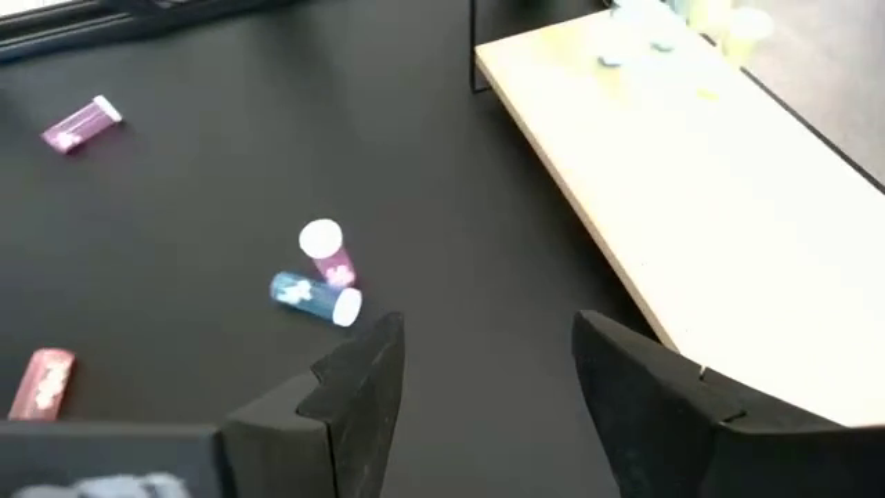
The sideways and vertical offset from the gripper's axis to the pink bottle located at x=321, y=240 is 3.6in to the left and 1.6in down.
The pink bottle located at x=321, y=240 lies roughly 8.0in from the fingertips.
